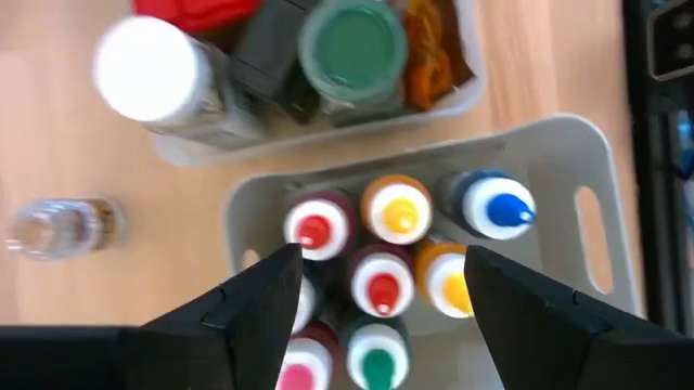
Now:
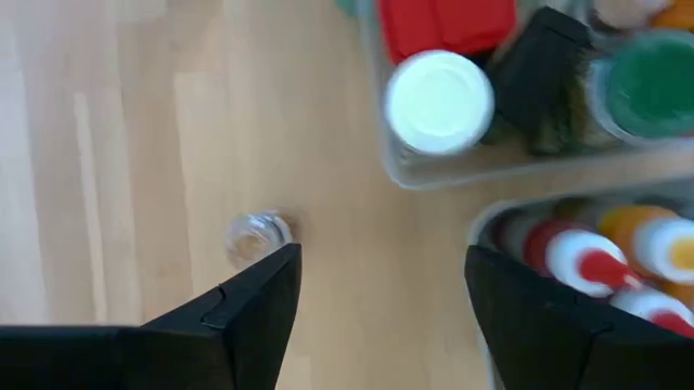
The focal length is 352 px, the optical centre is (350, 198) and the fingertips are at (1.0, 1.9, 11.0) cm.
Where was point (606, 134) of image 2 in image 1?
[334, 102]
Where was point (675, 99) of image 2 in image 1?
[366, 65]
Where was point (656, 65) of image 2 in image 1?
[339, 30]
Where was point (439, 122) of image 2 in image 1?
[150, 87]
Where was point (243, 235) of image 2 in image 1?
[24, 219]
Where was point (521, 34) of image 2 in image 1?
[262, 4]
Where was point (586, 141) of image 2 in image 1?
[325, 110]
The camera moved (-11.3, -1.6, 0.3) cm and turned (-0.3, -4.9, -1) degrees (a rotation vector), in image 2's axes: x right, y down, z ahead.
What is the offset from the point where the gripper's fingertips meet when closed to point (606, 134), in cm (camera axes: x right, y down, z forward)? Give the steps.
Same point in image 1: (334, 102)
Lens distortion: small
Without the rotation = (334, 102) rotated by (0.3, 4.9, 1) degrees = (366, 100)
Shift in x = 366 − 606 = -240 px
Pixels from centre = 366 − 350 = 16 px
Depth = (focal length × move right − pixels from centre × move ahead) / shift = (352 × (-11.3) − 16 × 0.3) / (-240) = (-3977.6 − 4.8) / (-240) = -3982.4 / (-240) = 16.6 cm
Right of the camera ≈ 12.3 cm
Down from the camera ≈ -3.1 cm
Offset = (right, down, depth) − fingertips = (12.3, -3.1, 16.6) − (1.0, 1.9, 11.0) = (11.3, -5.0, 5.6) cm
Is that point where the fingertips would close? no
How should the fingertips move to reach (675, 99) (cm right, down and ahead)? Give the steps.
Same point in image 1: (366, 65)
Lens distortion: small
Without the rotation = (366, 65) rotated by (0.3, 4.9, 1) degrees = (399, 62)
Shift in x = 399 − 675 = -276 px
Pixels from centre = 399 − 350 = 49 px
Depth = (focal length × move right − pixels from centre × move ahead) / shift = (352 × (-11.3) − 49 × 0.3) / (-276) = (-3977.6 − 14.7) / (-276) = -3992.3 / (-276) = 14.5 cm
Right of the camera ≈ 13.6 cm
Down from the camera ≈ -4.2 cm
Offset = (right, down, depth) − fingertips = (13.6, -4.2, 14.5) − (1.0, 1.9, 11.0) = (12.6, -6.1, 3.5) cm
Is that point where the fingertips would close? no
